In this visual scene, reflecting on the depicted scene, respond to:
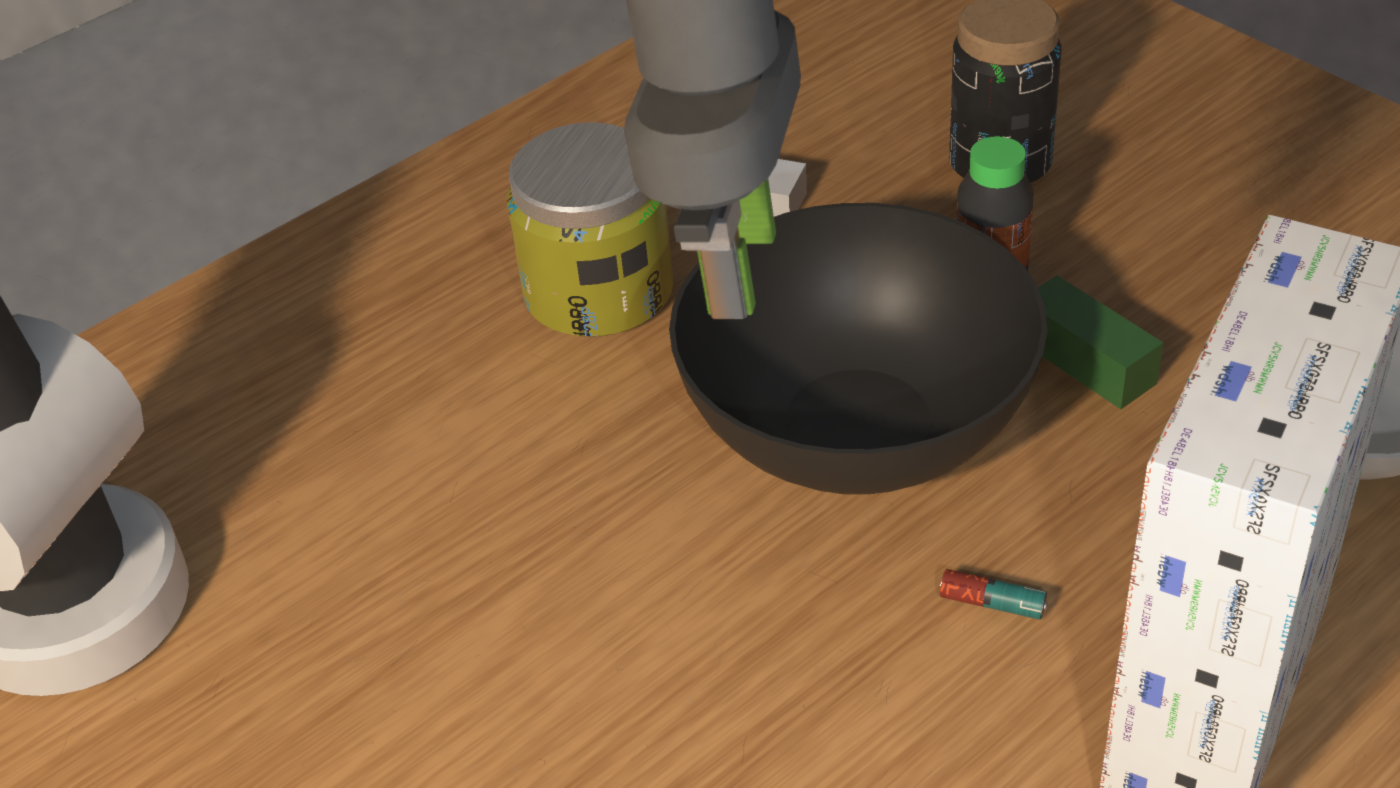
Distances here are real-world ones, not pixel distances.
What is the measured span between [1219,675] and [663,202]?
0.33 m

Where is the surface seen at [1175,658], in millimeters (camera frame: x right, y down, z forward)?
(187, 104, 726)

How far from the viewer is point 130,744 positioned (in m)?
0.88

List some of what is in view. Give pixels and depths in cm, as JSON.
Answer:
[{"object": "jar", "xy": [1005, 80], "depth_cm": 107.4}, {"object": "bowl", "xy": [864, 348], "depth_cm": 103.0}]

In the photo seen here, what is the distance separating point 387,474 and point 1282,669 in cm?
48.6

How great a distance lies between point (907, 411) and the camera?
99.8 cm

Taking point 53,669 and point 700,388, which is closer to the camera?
point 53,669

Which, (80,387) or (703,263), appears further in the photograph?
(80,387)

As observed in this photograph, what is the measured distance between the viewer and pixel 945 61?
124.0cm

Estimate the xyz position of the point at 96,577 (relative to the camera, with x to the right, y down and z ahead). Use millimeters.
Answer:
(-293, 89, 896)

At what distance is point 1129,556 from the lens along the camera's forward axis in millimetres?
920

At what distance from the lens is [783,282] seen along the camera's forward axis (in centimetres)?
102.5

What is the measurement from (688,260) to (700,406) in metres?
0.21

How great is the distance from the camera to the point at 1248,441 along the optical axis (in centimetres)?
66.8

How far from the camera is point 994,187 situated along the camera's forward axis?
1.02 m

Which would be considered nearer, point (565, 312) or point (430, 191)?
point (565, 312)

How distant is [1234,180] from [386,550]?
0.56 m

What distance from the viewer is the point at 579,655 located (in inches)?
35.33
